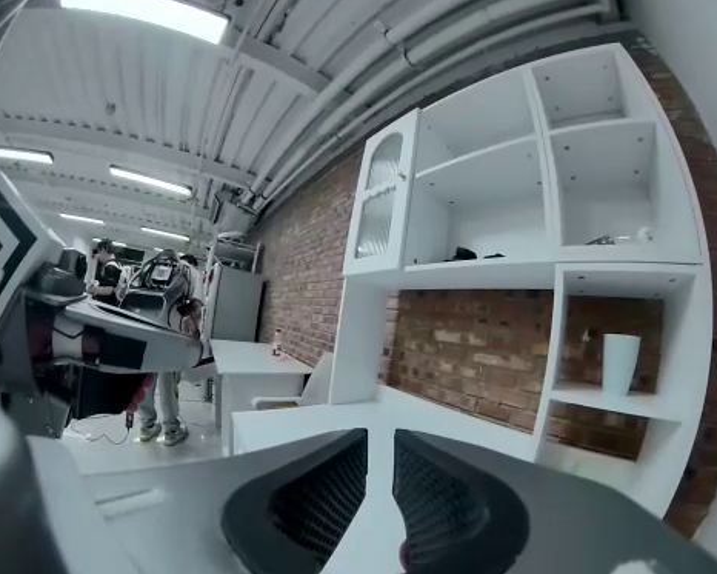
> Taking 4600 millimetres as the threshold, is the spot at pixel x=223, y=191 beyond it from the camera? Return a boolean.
false
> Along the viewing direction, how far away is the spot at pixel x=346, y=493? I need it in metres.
0.078
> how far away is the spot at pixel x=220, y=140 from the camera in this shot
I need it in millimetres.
2377
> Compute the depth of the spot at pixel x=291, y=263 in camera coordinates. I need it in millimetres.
2265
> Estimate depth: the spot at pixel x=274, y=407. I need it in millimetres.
1241
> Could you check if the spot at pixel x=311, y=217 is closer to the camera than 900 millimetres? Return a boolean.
false
